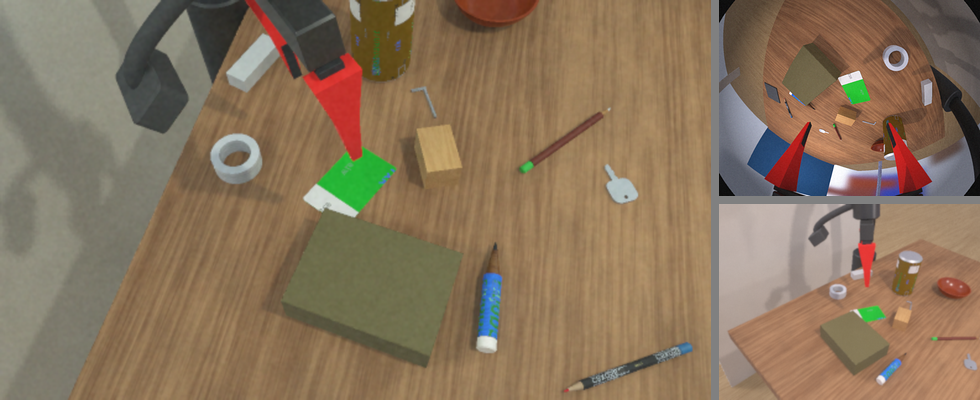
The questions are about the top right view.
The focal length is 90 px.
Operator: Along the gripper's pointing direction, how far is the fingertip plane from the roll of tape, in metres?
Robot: 0.08
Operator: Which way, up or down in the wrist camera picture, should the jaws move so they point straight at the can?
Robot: down
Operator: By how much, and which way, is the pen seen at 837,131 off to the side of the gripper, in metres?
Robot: left: 0.05
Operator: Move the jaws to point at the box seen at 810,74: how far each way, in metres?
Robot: left: 0.08, up: 0.05
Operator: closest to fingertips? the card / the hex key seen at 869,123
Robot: card
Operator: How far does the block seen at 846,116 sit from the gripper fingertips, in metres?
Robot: 0.13
